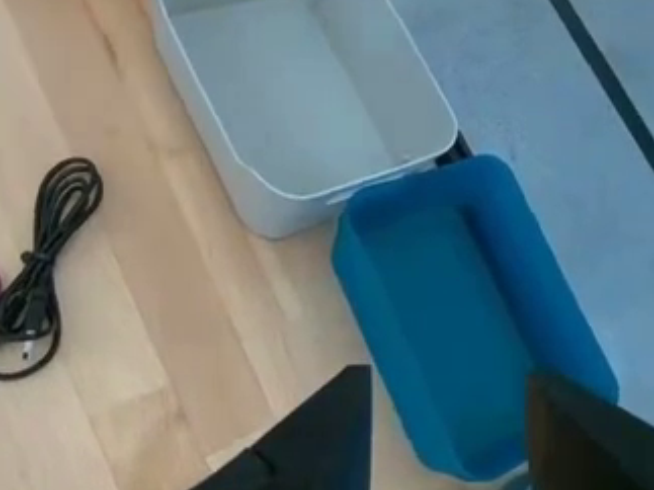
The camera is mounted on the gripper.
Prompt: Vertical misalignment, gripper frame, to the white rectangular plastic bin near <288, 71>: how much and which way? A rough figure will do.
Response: Up 3 centimetres.

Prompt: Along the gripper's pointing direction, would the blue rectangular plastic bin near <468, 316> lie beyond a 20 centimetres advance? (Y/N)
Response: Y.

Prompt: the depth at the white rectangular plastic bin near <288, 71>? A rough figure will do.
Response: Approximately 48 centimetres.

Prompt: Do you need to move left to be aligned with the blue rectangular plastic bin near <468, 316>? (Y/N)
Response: N.

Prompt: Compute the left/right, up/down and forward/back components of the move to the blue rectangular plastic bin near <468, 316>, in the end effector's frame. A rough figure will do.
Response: Right 4 centimetres, down 13 centimetres, forward 33 centimetres.

